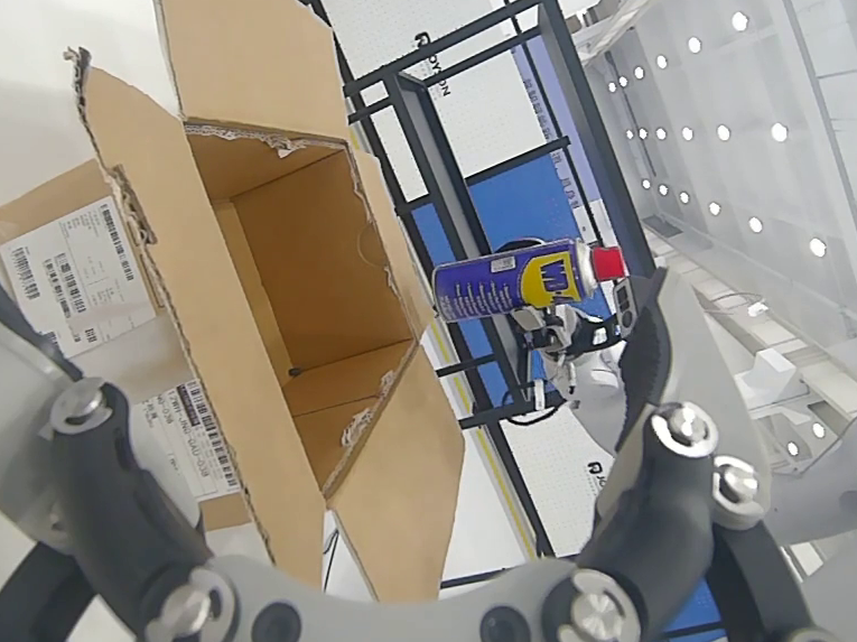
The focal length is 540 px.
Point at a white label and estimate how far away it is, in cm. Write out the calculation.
Pixel: (78, 286)
Edge pixels: (52, 222), (105, 340)
Span in the image = √((105 - 52)² + (340 - 222)²) = 129 px
Real span ≈ 7.8 cm
Depth = focal length × real span / span in the image = 540 × 7.8 / 129 = 32.7 cm
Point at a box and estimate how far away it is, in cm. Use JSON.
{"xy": [277, 266], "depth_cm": 62.0}
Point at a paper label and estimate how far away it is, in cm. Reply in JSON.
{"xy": [178, 417], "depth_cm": 27.4}
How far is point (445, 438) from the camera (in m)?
0.523
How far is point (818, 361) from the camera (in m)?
5.115
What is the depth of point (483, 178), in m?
3.243
